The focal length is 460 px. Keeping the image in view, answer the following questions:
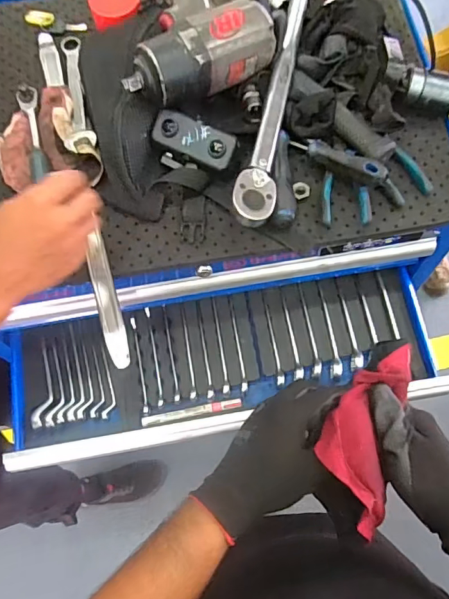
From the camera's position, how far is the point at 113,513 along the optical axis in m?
1.567

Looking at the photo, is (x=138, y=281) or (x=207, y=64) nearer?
(x=207, y=64)

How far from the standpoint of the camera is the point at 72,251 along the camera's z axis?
460mm

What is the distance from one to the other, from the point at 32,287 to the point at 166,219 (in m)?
0.195

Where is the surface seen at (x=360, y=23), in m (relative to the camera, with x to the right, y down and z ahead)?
(0.176, -0.348, 0.642)

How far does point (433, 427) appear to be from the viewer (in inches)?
14.74

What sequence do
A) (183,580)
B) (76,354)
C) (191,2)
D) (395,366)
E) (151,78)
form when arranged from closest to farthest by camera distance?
(183,580) < (395,366) < (151,78) < (191,2) < (76,354)

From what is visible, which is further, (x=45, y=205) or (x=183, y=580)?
(x=45, y=205)

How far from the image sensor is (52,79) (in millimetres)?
674

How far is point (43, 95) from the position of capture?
655mm

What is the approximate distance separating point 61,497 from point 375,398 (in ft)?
2.771

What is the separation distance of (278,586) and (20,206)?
38.0 centimetres

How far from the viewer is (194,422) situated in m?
0.630

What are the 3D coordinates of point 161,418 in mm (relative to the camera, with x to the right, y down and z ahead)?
(-88, 168, 636)

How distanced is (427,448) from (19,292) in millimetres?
380

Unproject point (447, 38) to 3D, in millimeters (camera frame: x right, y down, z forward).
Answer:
(874, -1004, 1934)

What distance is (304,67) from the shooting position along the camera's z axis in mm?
629

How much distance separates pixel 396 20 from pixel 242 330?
48.2 centimetres

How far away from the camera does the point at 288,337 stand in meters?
0.669

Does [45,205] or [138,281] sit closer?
[45,205]

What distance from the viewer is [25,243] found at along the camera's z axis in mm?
427

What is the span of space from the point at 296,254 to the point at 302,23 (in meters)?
0.299

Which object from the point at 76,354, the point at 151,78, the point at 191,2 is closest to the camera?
the point at 151,78
